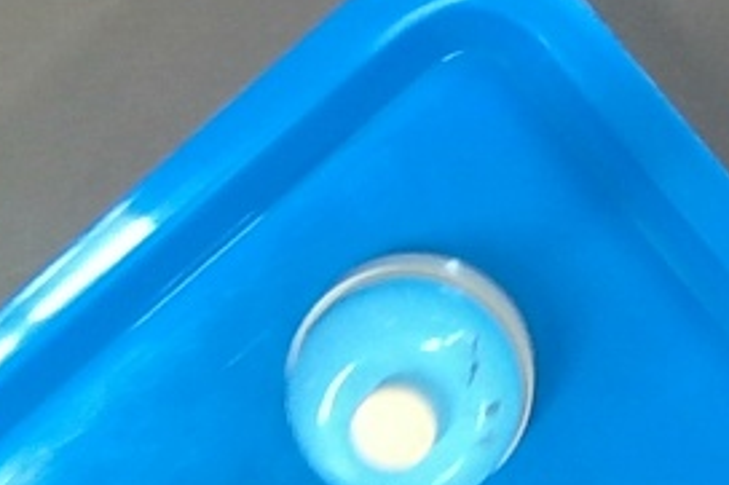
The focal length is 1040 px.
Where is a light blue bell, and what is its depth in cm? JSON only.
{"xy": [408, 395], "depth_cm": 23.9}
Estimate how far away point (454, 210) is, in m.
0.275
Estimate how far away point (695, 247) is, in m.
0.251
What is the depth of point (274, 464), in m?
0.287
